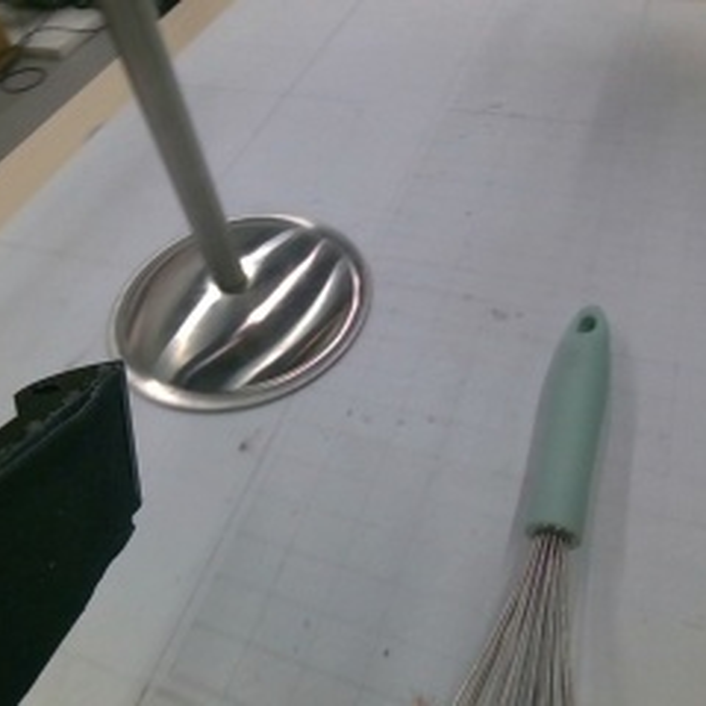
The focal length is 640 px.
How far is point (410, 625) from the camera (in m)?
0.245
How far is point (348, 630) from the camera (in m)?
0.246
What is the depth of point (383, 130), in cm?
45.6
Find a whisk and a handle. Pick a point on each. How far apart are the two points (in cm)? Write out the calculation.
Whisk: at (522, 672), depth ~ 23.0 cm
Handle: at (572, 389), depth ~ 27.8 cm
Difference across the image ~ 10.5 cm
Depth difference = 27.8 - 23.0 = 4.8 cm
Straight-line distance = sqrt(difference across the image**2 + depth difference**2) = sqrt(10.5**2 + 4.8**2) = 11.5 cm
